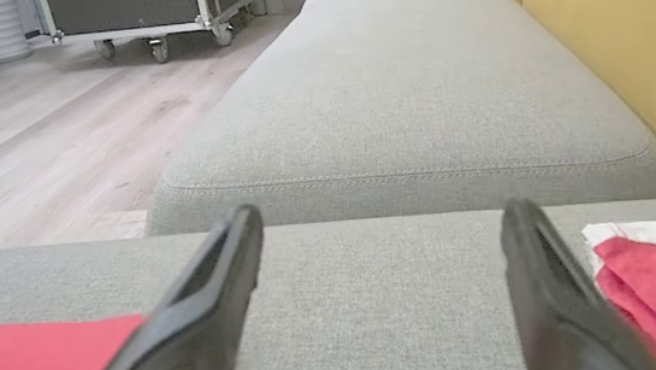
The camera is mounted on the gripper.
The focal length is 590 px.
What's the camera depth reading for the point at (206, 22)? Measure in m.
About 2.61 m from the camera.

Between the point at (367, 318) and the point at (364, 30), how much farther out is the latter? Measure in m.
About 0.73 m.

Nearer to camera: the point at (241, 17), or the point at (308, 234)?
The point at (308, 234) is nearer the lens.

